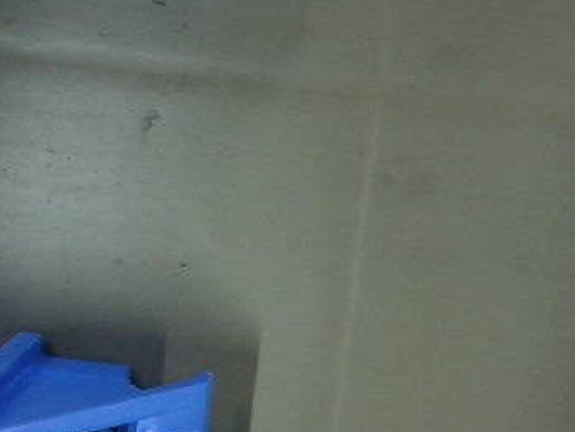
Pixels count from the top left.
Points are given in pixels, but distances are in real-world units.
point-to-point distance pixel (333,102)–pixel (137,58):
11 centimetres.
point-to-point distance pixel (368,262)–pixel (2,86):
22 centimetres.
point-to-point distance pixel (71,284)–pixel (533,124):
27 centimetres.
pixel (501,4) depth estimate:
41 centimetres.
